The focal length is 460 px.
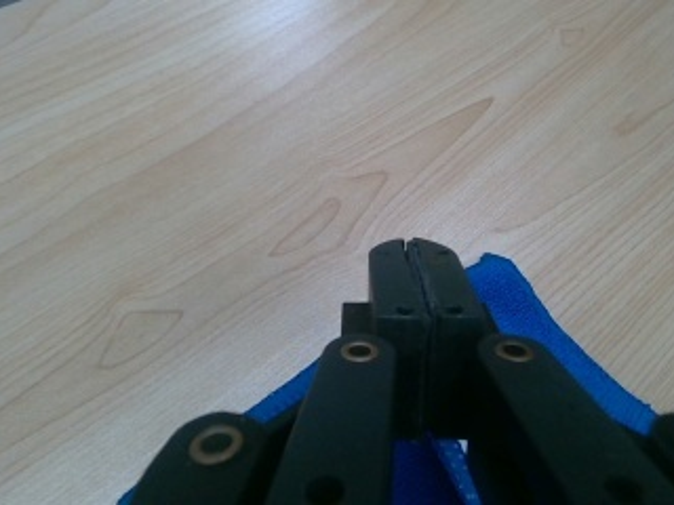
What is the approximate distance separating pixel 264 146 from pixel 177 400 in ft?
0.355

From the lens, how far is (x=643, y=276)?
180 millimetres

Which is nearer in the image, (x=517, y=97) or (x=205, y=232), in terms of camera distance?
(x=205, y=232)

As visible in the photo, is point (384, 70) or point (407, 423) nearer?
point (407, 423)

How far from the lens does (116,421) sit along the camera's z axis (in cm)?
14.9

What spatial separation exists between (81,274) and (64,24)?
138 millimetres

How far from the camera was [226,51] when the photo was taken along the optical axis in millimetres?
225

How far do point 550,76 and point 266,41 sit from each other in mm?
146

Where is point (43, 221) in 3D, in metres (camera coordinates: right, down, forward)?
(-0.112, -0.012, 0.179)

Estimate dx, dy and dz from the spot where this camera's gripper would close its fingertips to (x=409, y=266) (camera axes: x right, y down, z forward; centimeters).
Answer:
(0.1, -0.4, -0.9)

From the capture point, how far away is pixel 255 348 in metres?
0.161

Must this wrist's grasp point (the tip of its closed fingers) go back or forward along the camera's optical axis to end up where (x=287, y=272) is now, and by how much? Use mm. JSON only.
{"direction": "forward", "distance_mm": 61}

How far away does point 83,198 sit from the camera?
0.605 ft

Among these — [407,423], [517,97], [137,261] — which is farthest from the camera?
[517,97]

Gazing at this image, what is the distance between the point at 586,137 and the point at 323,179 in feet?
0.423

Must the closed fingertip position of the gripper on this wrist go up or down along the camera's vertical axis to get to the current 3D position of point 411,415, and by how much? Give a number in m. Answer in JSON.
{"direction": "down", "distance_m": 0.022}

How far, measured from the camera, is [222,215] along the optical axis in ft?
0.603

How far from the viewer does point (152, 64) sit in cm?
21.8

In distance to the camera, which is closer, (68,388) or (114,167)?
(68,388)

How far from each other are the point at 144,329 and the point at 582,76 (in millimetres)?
238

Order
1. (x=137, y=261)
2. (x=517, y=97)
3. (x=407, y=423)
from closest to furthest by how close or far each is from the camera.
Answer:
1. (x=407, y=423)
2. (x=137, y=261)
3. (x=517, y=97)

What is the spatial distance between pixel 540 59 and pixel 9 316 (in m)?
0.262

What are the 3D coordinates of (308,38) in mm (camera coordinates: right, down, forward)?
(-14, -108, 232)

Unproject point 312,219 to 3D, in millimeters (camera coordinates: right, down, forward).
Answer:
(-9, -13, 185)

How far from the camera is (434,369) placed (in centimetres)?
8.1

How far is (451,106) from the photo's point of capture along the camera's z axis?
21.6 centimetres

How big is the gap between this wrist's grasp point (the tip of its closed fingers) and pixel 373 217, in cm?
7.7
